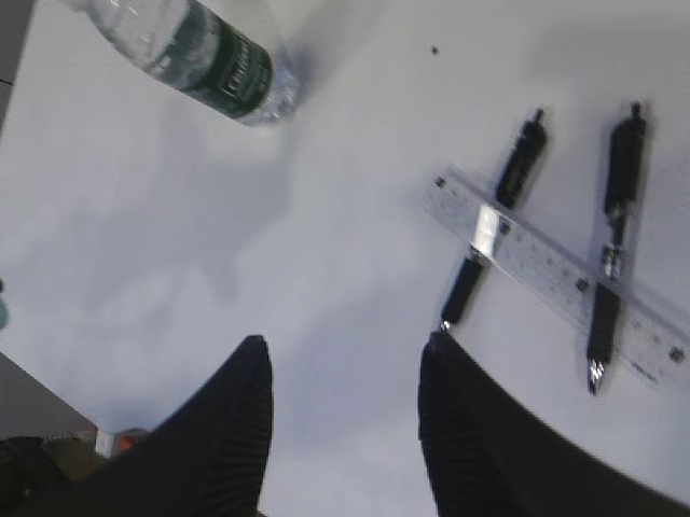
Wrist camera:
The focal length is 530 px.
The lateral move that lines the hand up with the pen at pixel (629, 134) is 15.0 cm to the right.
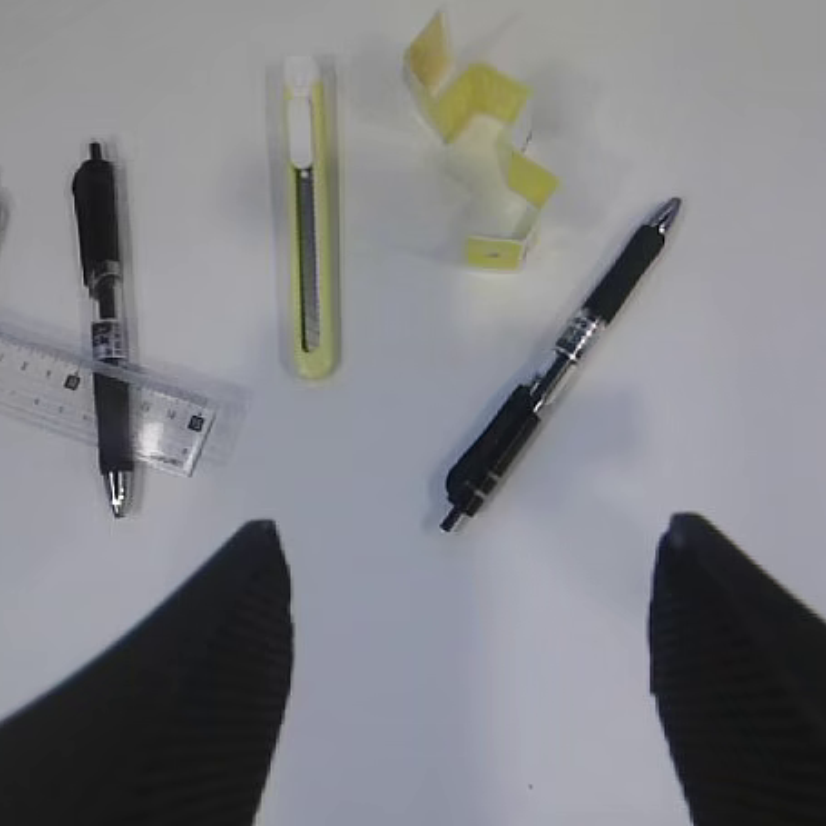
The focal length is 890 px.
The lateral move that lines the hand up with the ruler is 16.2 cm to the left.
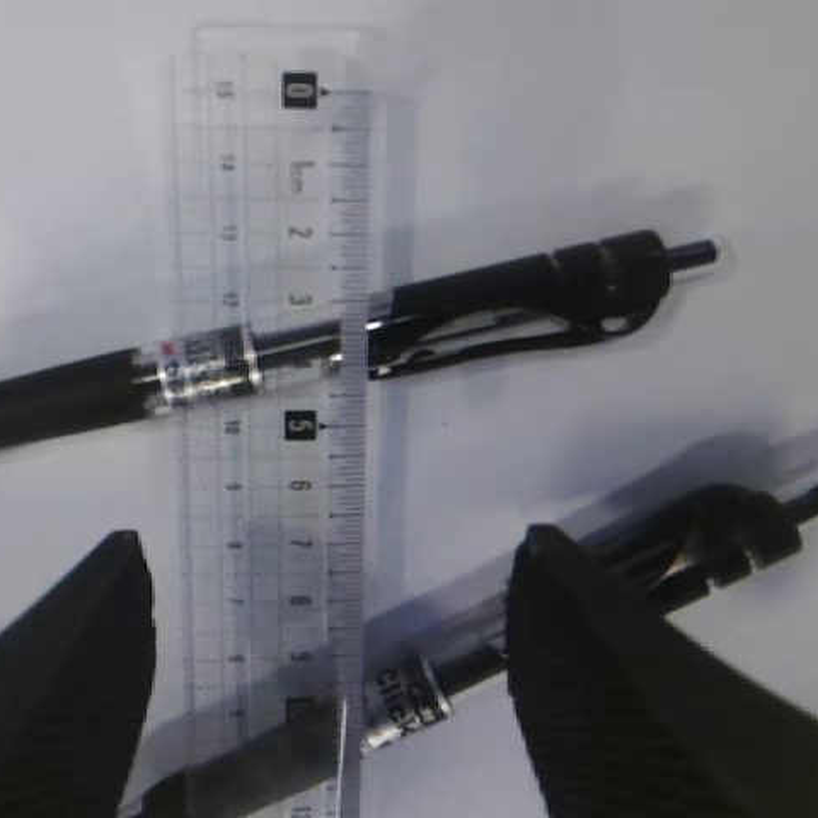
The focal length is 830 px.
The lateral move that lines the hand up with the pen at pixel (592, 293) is 4.2 cm to the right.
